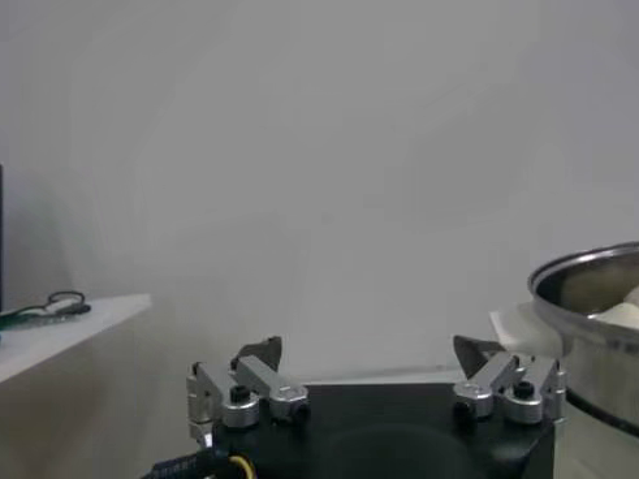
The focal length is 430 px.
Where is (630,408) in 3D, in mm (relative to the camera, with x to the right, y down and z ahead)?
(200, 108, 259)

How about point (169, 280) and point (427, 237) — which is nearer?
point (427, 237)

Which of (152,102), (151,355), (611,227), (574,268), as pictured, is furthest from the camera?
(151,355)

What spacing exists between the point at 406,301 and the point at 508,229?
20.0cm

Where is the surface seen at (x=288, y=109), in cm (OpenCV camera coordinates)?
(-5.0, -21.2, 70.8)

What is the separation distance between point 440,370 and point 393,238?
0.774 ft

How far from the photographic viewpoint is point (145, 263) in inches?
31.80

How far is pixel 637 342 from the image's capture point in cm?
24.6

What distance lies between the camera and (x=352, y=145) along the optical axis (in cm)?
69.4

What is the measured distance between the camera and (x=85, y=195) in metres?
0.814

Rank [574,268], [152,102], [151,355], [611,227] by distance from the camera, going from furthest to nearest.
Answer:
1. [151,355]
2. [152,102]
3. [611,227]
4. [574,268]

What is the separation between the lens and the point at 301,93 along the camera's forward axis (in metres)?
0.700

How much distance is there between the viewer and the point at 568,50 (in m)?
0.602

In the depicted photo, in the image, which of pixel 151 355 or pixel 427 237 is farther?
pixel 151 355

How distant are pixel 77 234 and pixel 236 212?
0.322 meters

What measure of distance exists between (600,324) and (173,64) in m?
0.731

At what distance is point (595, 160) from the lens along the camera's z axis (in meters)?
0.614

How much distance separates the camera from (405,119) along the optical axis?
669 mm

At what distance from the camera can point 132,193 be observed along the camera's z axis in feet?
2.602

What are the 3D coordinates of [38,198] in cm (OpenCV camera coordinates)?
(-52.9, -7.7, 83.5)

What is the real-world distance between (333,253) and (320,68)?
0.986 feet

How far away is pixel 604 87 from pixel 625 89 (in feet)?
0.094
